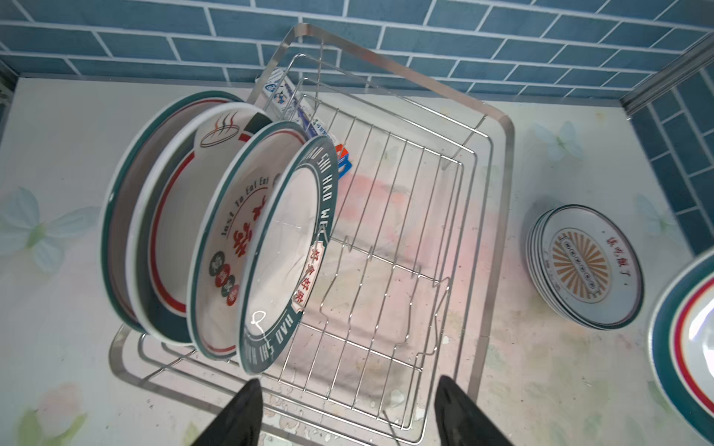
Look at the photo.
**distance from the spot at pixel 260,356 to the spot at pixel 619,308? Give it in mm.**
Close to 503 mm.

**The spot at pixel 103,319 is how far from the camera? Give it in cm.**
I'd say 29.2 cm.

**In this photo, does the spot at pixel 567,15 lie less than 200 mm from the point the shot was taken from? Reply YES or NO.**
NO

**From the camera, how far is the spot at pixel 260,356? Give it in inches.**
The spot at pixel 260,356 sits about 8.6 in away.

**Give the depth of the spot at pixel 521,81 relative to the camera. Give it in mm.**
Roughly 506 mm from the viewpoint.

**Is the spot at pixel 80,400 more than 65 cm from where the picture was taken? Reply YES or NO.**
NO

